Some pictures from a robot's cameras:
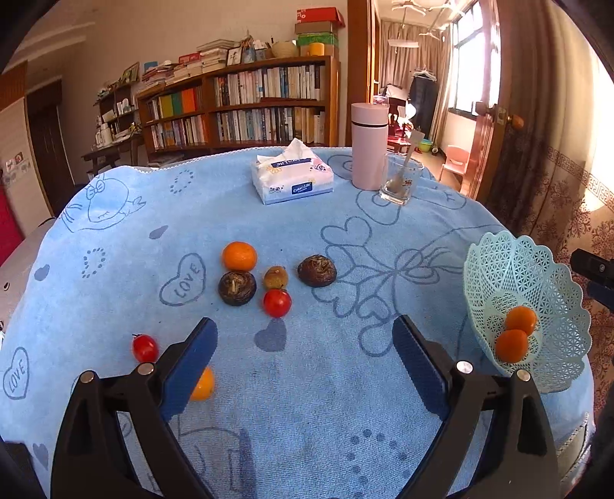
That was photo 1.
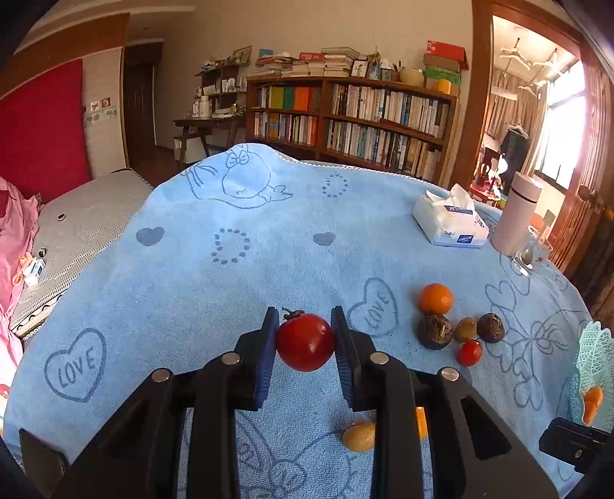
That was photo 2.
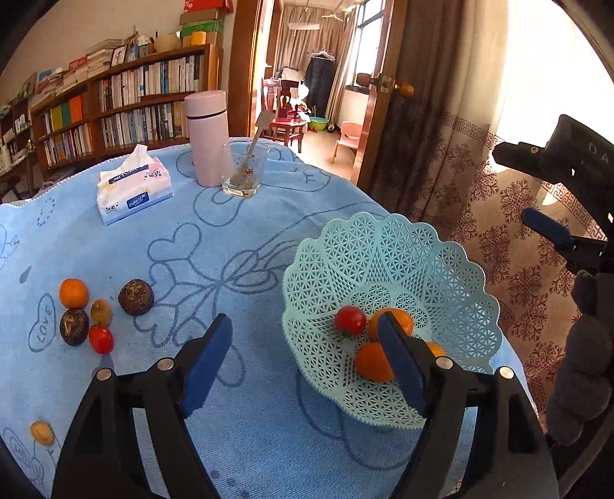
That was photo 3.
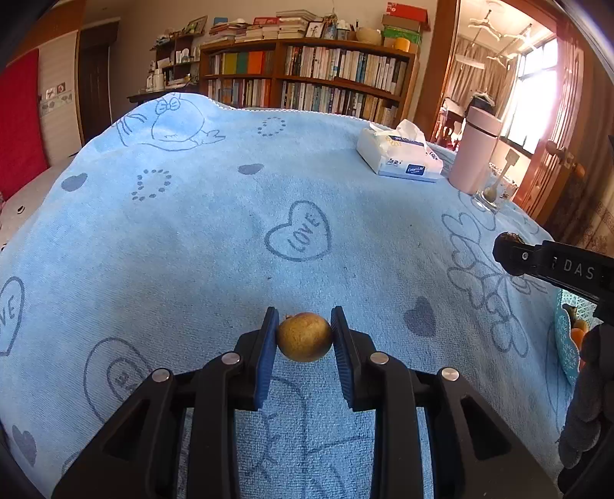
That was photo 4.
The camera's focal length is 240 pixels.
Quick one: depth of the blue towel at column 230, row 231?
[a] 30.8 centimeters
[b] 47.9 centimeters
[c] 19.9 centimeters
[c]

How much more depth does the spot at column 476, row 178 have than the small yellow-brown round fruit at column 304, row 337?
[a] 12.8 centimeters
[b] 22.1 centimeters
[b]

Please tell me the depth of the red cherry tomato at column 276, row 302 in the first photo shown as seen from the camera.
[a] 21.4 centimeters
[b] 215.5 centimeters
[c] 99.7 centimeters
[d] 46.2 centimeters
[a]

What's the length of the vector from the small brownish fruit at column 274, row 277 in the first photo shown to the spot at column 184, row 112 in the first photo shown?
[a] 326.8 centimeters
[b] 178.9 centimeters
[b]

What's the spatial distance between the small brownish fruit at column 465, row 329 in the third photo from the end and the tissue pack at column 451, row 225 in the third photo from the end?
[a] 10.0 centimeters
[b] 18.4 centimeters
[b]

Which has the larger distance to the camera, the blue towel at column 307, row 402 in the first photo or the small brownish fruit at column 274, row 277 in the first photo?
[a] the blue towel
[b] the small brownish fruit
[b]

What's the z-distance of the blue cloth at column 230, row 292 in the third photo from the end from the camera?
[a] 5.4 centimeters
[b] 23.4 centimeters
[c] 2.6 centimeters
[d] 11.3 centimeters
[b]

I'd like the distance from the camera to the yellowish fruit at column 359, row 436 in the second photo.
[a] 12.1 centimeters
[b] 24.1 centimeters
[a]

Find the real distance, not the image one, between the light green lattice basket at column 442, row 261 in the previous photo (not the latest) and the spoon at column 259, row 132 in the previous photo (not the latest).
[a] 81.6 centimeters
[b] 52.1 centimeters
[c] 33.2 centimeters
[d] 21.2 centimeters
[c]

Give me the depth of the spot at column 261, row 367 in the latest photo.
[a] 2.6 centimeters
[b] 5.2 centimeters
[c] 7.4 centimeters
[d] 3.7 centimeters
[c]

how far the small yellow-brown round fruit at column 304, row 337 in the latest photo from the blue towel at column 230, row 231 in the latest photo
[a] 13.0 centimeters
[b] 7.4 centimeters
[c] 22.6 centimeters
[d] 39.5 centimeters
[a]

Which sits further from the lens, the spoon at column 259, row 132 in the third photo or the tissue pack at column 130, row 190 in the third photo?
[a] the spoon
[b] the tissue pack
[a]

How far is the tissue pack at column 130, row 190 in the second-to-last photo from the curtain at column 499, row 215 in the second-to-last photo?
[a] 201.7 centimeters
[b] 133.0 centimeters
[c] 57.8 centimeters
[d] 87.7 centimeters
[d]

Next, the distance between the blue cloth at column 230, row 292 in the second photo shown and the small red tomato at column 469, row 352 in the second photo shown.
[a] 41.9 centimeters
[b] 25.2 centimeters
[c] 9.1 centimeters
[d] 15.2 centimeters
[b]

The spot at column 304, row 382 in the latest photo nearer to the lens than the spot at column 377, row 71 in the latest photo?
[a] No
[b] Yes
[b]

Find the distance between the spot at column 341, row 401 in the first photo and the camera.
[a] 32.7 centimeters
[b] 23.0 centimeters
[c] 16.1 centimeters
[c]

